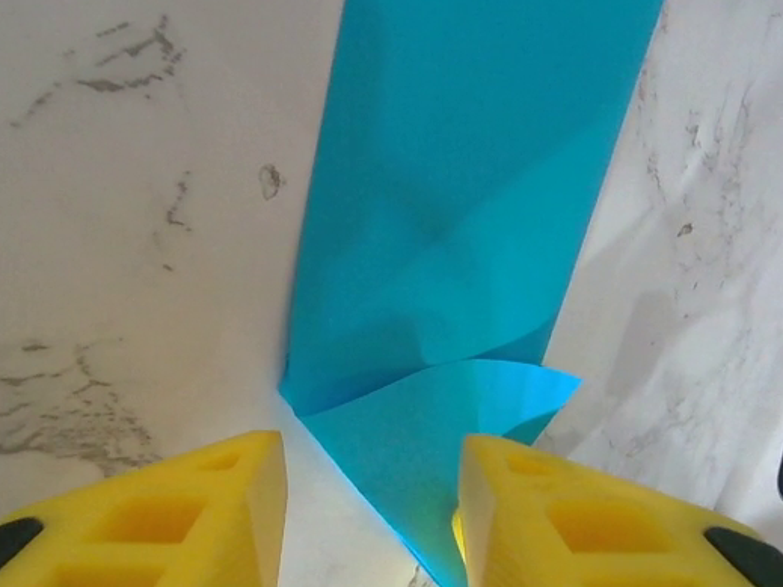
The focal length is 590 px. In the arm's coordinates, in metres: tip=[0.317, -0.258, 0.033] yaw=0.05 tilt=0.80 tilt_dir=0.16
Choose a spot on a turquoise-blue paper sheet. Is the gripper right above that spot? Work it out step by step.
Turquoise-blue paper sheet: pixel (495, 36)
Spot straight below the gripper: (289, 404)
Offset right in the image ~ 0.054 m
Offset up in the image ~ 0.061 m
Image right, in the arm's axes = (cos(yaw), sin(yaw)) = (cos(0.05), sin(0.05)) = (0.999, 0.050)
Image up, in the arm's axes = (-sin(yaw), cos(yaw)) = (-0.050, 0.999)
Move = offset right * image right + offset up * image up = 0.054 * (0.999, 0.050) + 0.061 * (-0.050, 0.999) = (0.051, 0.064) m
Target = tip + move = (0.317, -0.258) + (0.051, 0.064) = (0.368, -0.194) m
Length of the move = sqrt(0.051**2 + 0.064**2) = 0.082 m
Lined up (within 0.02 m)? 0.082 >= 0.02, so no
